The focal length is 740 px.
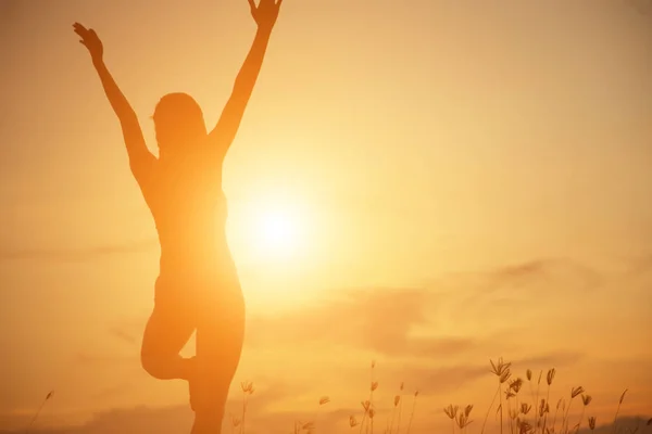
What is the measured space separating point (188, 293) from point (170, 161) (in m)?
1.01

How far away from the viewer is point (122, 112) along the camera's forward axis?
18.7 ft

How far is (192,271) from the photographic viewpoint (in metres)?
5.21

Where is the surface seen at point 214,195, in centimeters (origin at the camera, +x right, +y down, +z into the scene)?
(-80, -15, 536)

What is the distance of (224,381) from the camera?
5234 mm

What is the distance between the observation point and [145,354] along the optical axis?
5.21 m

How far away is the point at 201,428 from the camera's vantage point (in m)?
5.20

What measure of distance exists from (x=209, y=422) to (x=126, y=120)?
2.34 metres

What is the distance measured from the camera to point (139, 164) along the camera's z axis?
18.2ft

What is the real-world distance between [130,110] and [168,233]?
109 centimetres

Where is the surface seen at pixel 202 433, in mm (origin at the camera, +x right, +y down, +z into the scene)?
(-864, 1519, 5207)

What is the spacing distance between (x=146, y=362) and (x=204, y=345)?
1.41 feet

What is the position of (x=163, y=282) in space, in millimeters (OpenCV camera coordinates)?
(-1159, 469, 5301)

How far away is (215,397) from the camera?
204 inches

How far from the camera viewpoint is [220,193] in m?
5.40

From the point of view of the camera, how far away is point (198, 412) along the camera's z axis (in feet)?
17.1

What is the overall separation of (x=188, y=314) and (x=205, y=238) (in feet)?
1.78

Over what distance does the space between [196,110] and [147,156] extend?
20.0 inches
